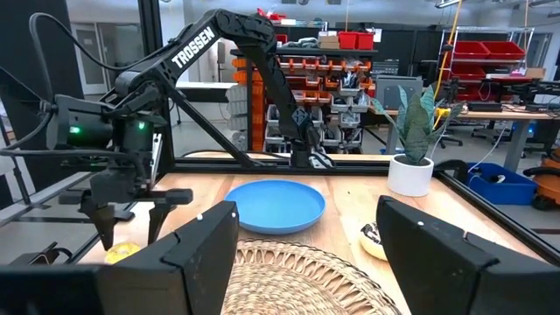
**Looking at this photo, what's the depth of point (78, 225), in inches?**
I'd estimate 81.8 inches.

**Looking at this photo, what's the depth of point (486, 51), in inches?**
I'd estimate 141.7 inches.

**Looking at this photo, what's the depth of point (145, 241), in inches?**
I'd estimate 18.1 inches.

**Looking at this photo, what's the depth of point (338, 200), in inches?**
I'd estimate 24.1 inches.

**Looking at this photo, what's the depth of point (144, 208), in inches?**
I'd estimate 22.1 inches.

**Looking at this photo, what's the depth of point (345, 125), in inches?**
I'd estimate 88.6 inches.

